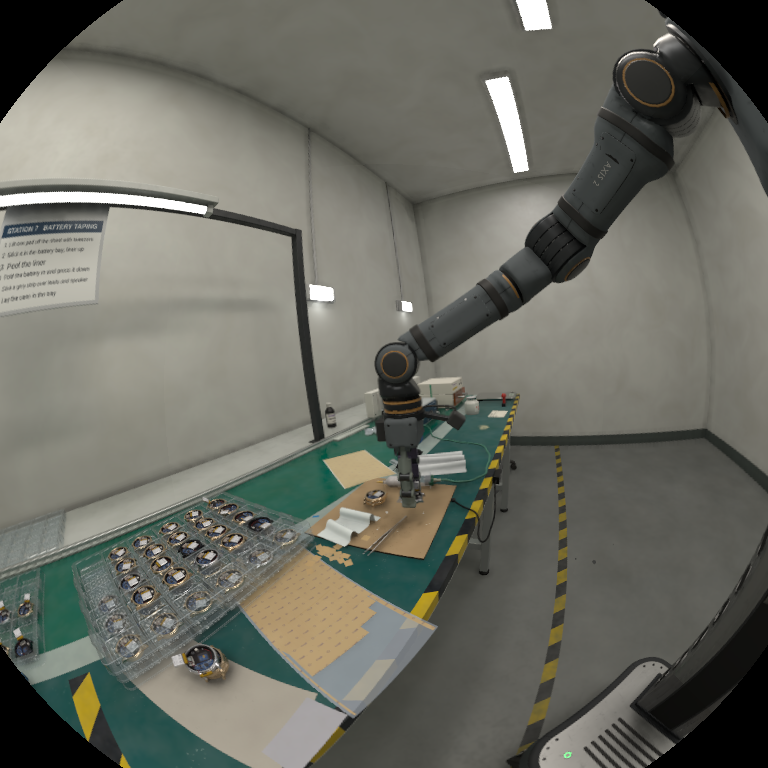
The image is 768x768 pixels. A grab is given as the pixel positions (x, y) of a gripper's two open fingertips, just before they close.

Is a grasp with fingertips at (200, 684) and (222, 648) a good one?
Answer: Yes

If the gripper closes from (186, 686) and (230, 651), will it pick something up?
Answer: Yes

